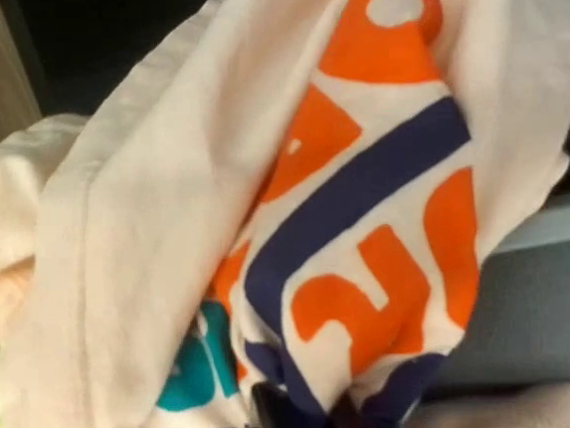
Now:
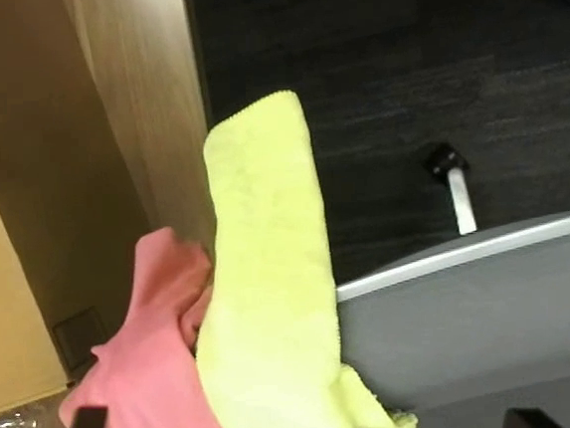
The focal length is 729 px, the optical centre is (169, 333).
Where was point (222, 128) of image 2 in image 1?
out of view
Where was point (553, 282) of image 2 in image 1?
hidden
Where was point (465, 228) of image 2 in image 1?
hidden
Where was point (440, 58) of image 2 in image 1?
out of view
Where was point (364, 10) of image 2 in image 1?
out of view
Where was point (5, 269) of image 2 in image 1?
out of view
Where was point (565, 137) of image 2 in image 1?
out of view
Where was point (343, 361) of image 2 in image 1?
out of view
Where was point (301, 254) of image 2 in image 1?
out of view
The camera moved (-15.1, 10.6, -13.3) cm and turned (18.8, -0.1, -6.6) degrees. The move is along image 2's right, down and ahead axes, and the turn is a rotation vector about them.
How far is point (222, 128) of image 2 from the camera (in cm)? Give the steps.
Match in image 1: out of view, so can't triangulate
Depth by eye ~ 45.1 cm
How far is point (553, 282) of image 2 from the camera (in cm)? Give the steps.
Match in image 1: hidden, so can't triangulate
Depth by eye ~ 34.2 cm
